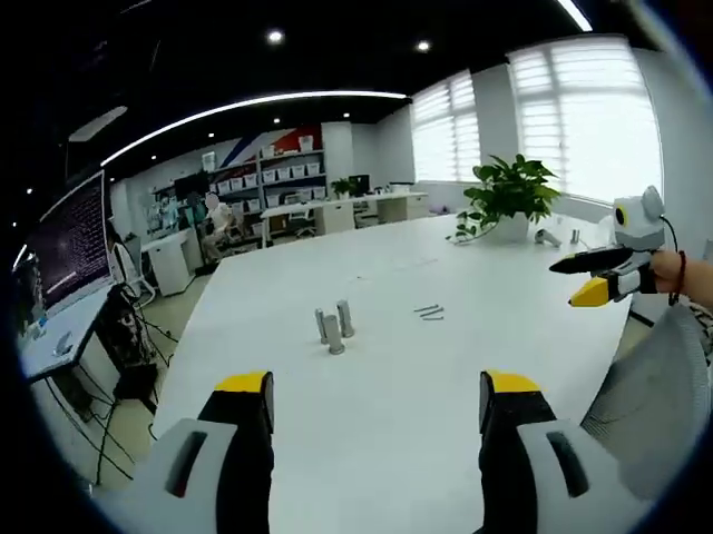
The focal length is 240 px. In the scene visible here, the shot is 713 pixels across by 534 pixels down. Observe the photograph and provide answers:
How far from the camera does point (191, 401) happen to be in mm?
240

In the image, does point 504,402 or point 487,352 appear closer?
point 504,402

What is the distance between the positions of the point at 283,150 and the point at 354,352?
5499mm

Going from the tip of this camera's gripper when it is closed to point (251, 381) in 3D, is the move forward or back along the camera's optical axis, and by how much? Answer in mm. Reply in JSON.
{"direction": "back", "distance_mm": 29}

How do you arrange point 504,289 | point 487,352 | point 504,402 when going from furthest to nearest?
point 504,289, point 487,352, point 504,402

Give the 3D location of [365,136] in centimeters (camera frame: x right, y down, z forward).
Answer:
(-17.8, -332.1, 510.8)

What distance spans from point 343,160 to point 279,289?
5.156m

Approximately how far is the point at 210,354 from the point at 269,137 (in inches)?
220.28

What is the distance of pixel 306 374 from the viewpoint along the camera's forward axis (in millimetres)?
318

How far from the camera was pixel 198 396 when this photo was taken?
252 millimetres

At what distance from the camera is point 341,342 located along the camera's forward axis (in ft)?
1.191

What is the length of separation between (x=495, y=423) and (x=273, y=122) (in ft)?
19.610

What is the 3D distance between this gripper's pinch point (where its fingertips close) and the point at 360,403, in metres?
0.185

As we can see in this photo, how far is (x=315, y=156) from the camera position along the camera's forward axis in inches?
188.71

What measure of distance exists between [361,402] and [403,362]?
0.093 metres

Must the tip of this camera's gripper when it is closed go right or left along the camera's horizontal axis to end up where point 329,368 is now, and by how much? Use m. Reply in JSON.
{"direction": "left", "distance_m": 0.069}

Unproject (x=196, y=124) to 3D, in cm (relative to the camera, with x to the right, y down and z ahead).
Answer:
(-359.4, -301.1, 306.0)

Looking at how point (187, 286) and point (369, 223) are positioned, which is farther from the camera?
point (369, 223)

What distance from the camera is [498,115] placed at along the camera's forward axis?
2.143 m

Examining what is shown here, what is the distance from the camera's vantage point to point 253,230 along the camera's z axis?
4642mm

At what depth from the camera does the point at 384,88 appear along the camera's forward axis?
366.7 centimetres

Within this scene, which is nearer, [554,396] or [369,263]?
[554,396]

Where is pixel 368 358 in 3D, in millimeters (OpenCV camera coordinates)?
(-8, 133, 345)

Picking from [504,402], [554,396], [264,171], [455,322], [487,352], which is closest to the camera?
[504,402]

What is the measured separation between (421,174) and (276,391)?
4484 mm

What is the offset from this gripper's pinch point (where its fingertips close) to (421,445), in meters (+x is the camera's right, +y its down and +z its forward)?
(0.049, 0.129, 0.085)

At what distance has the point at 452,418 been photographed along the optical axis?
227 millimetres
